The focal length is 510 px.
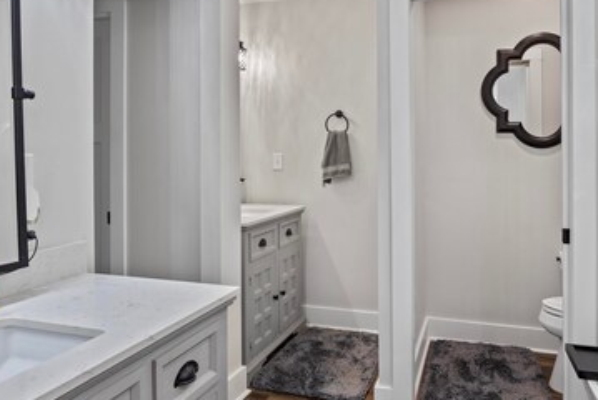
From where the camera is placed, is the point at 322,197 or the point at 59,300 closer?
the point at 59,300

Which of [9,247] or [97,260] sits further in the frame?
[97,260]

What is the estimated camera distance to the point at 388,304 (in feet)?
8.22

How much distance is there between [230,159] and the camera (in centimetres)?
265

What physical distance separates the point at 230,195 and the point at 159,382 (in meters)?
1.53

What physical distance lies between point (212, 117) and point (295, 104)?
140 cm

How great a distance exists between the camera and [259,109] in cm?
396

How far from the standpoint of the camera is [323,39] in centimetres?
374

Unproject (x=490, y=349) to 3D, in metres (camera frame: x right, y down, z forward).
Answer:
(1.27, 0.98, 3.33)

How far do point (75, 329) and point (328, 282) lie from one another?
2.76m

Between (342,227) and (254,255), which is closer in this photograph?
(254,255)

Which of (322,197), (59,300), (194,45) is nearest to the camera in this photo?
(59,300)

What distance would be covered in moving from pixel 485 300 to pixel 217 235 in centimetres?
198

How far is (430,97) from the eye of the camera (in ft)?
11.5

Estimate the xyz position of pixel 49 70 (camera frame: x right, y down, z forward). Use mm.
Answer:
(-761, -396, 1618)

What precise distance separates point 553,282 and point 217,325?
2656 mm

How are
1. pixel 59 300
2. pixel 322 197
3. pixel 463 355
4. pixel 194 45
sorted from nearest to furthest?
1. pixel 59 300
2. pixel 194 45
3. pixel 463 355
4. pixel 322 197

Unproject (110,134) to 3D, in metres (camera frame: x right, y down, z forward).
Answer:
(-0.97, -0.34, 2.72)

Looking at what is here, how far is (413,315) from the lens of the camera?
2.59 meters

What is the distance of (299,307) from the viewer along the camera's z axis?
375 centimetres

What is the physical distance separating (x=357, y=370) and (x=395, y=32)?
192 centimetres

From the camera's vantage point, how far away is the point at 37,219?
1578mm

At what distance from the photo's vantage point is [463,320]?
351cm
